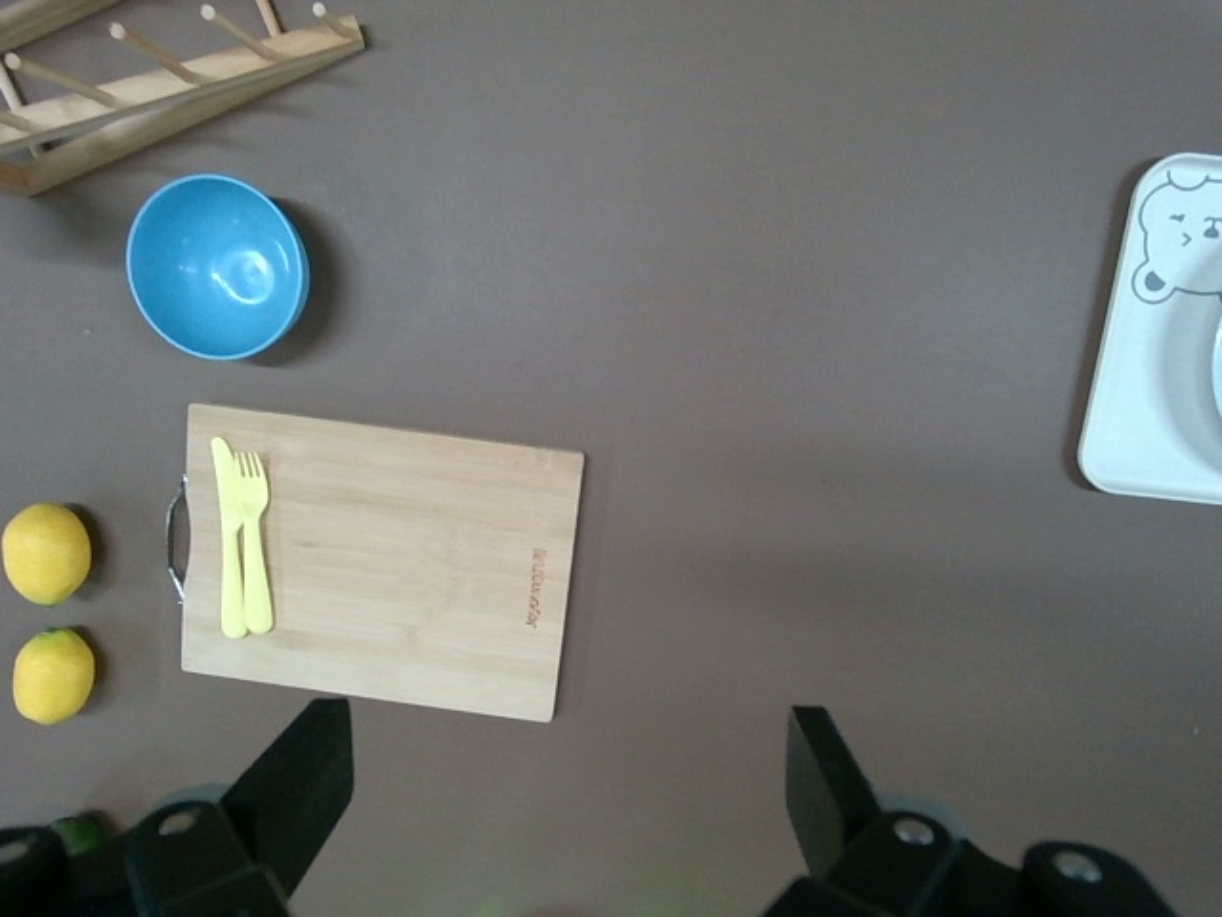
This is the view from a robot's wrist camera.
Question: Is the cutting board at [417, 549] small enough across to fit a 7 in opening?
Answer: No

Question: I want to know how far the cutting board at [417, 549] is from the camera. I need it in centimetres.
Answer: Approximately 62.1 cm

